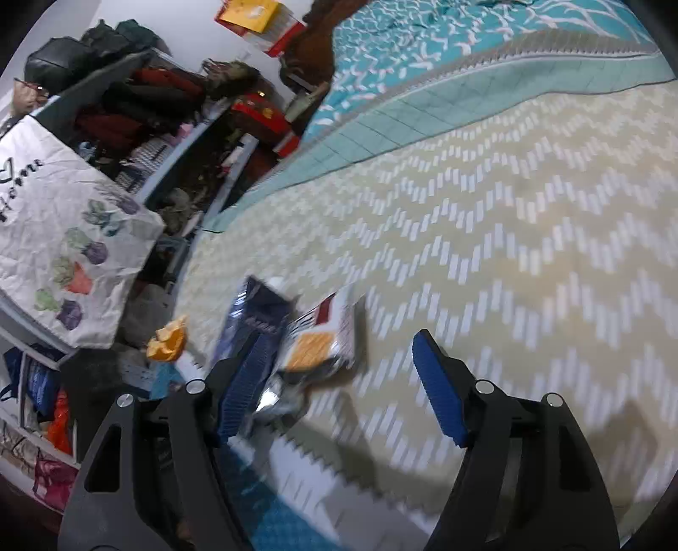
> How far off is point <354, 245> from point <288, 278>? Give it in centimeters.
8.2
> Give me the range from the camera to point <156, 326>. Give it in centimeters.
77.9
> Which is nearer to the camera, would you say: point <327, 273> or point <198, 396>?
point <198, 396>
